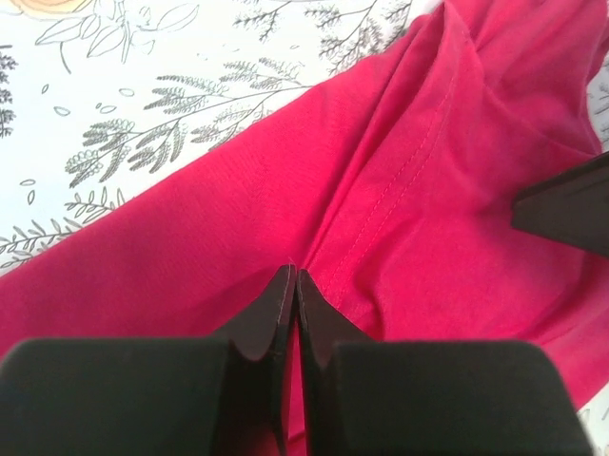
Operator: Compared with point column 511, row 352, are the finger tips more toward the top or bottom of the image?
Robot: Top.
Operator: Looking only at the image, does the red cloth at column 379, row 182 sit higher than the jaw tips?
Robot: Yes.
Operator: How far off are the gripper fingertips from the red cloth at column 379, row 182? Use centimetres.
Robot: About 5.7 centimeters.
